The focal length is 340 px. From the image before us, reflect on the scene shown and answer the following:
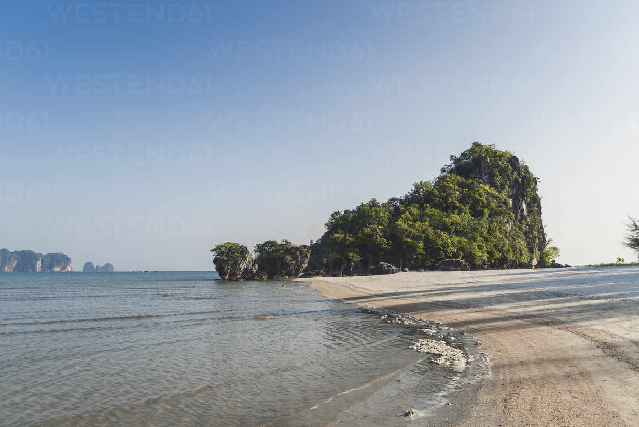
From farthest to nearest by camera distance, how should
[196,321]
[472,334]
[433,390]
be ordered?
1. [196,321]
2. [472,334]
3. [433,390]

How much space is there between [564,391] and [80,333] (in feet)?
68.7

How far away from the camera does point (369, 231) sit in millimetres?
77812

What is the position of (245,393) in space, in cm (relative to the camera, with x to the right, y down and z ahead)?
(-200, 483, 923)

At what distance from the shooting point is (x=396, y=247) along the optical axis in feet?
250

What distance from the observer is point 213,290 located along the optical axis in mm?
52188

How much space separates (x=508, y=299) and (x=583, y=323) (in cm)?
823

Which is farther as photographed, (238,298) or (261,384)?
(238,298)

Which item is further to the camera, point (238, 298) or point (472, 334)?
point (238, 298)

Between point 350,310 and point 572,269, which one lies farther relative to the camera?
point 572,269

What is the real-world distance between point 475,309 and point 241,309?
16.7 m

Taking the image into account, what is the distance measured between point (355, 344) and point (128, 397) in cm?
834

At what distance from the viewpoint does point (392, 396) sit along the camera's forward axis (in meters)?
8.49

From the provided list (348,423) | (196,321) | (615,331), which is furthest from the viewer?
(196,321)

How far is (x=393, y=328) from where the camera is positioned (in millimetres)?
17453

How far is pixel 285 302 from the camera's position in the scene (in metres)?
31.6

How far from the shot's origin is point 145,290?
53.3 meters

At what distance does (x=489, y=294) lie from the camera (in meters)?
24.6

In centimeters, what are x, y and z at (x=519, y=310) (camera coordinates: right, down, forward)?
(1056, 514, 1814)

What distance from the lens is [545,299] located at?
20.7 m

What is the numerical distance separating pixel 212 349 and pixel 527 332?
1265 cm

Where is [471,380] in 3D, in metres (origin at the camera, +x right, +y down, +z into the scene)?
(4.03, 4.42, 9.10)

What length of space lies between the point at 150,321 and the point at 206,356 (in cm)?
1073
